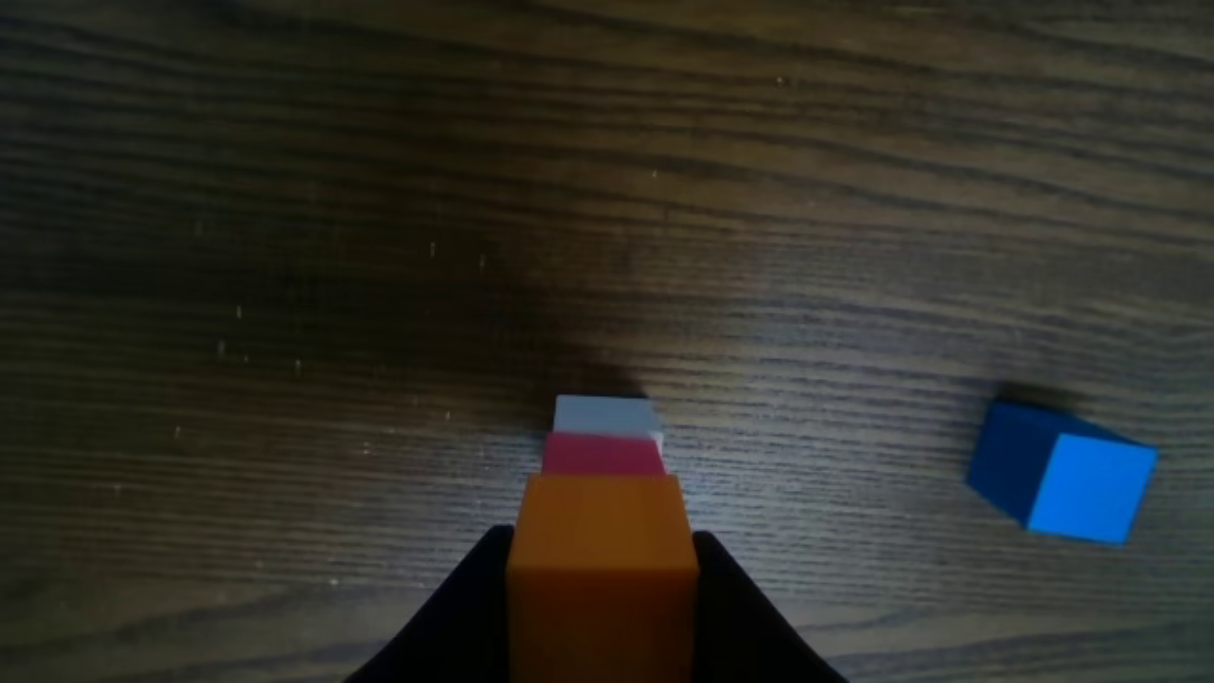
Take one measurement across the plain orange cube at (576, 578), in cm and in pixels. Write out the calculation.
Physical size ~ 2.5 cm
Endpoints: (507, 578), (697, 578)
Size in the image = 697 - 507 = 190 px
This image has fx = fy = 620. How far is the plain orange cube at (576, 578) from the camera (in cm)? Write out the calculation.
Depth = focal length * physical size / size in the image = 620 * 2.5 / 190 = 8.2 cm
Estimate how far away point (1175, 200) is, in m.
0.163
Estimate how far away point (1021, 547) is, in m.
0.181
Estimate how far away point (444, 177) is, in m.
0.156
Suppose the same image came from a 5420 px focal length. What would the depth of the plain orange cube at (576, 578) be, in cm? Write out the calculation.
Depth = focal length * physical size / size in the image = 5420 * 2.5 / 190 = 71.3 cm
